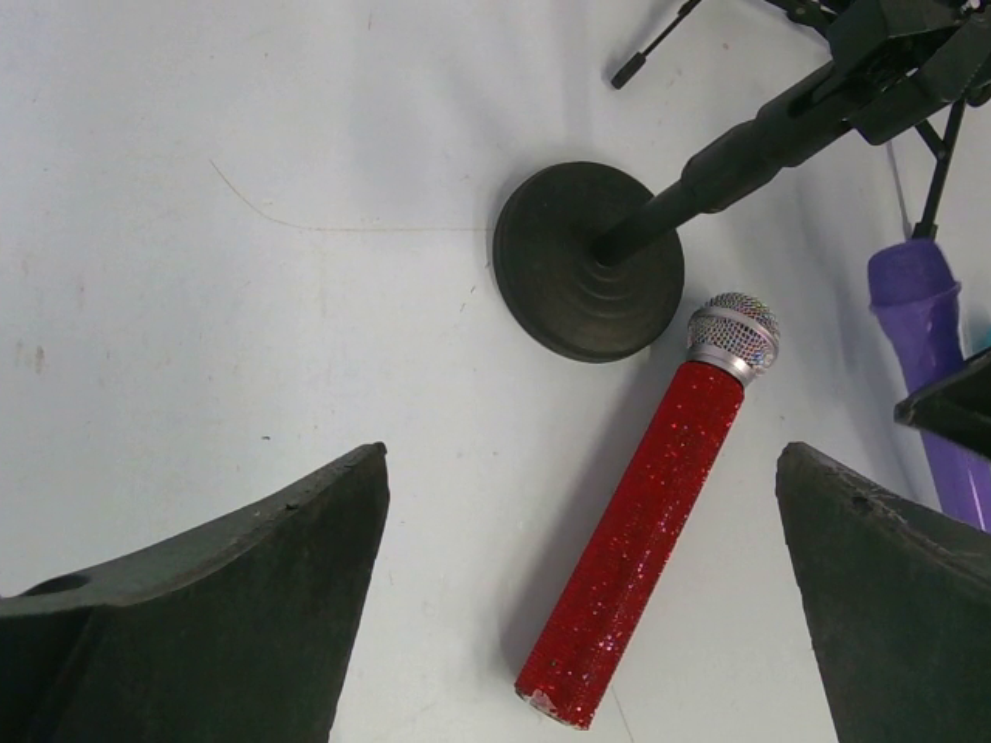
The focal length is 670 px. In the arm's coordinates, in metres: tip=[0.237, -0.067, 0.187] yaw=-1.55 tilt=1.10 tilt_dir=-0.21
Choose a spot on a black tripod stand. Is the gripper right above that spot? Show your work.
Black tripod stand: at (586, 240)
Where the gripper would land: (424, 476)
Offset right in the picture: about 0.075 m
Offset up in the picture: about 0.121 m
Picture right, in the arm's axes = (cos(yaw), sin(yaw)) = (cos(-1.55), sin(-1.55)) = (0.021, -1.000)
Picture up, in the arm's axes = (-sin(yaw), cos(yaw)) = (1.000, 0.021)
Move = offset right * picture right + offset up * picture up = 0.075 * (0.021, -1.000) + 0.121 * (1.000, 0.021) = (0.123, -0.072) m
New position = tip + move = (0.237, -0.067) + (0.123, -0.072) = (0.360, -0.139) m
Distance to move = sqrt(0.123^2 + (-0.072)^2) = 0.143 m
Lined up (within 0.02 m)? 0.143 >= 0.02, so no
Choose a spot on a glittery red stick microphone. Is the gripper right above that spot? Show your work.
Glittery red stick microphone: at (586, 635)
Where the gripper would land: (424, 476)
Offset right in the picture: about 0.070 m
Offset up in the picture: about -0.071 m
Picture right, in the arm's axes = (cos(yaw), sin(yaw)) = (cos(-1.55), sin(-1.55)) = (0.021, -1.000)
Picture up, in the arm's axes = (-sin(yaw), cos(yaw)) = (1.000, 0.021)
Move = offset right * picture right + offset up * picture up = 0.070 * (0.021, -1.000) + (-0.071) * (1.000, 0.021) = (-0.070, -0.071) m
New position = tip + move = (0.237, -0.067) + (-0.070, -0.071) = (0.167, -0.138) m
Distance to move = sqrt((-0.070)^2 + (-0.071)^2) = 0.100 m
Lined up (within 0.02 m)? 0.100 >= 0.02, so no
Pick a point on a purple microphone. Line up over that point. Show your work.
Purple microphone: at (914, 285)
Where the gripper would land: (424, 476)
Offset right in the picture: about 0.250 m
Offset up in the picture: about 0.105 m
Picture right, in the arm's axes = (cos(yaw), sin(yaw)) = (cos(-1.55), sin(-1.55)) = (0.021, -1.000)
Picture up, in the arm's axes = (-sin(yaw), cos(yaw)) = (1.000, 0.021)
Move = offset right * picture right + offset up * picture up = 0.250 * (0.021, -1.000) + 0.105 * (1.000, 0.021) = (0.110, -0.248) m
New position = tip + move = (0.237, -0.067) + (0.110, -0.248) = (0.347, -0.315) m
Distance to move = sqrt(0.110^2 + (-0.248)^2) = 0.271 m
Lined up before the move (within 0.02 m)? 0.271 >= 0.02, so no
